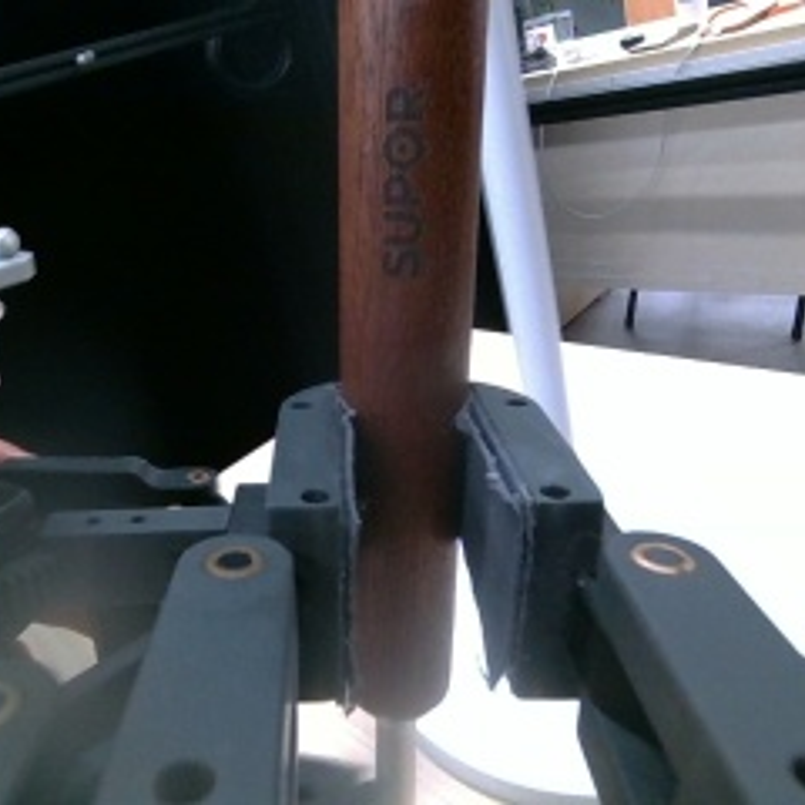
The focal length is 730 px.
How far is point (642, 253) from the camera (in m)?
1.601
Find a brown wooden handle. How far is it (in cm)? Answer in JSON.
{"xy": [410, 41], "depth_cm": 8.4}
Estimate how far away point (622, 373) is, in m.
0.558
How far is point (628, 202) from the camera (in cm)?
157.0
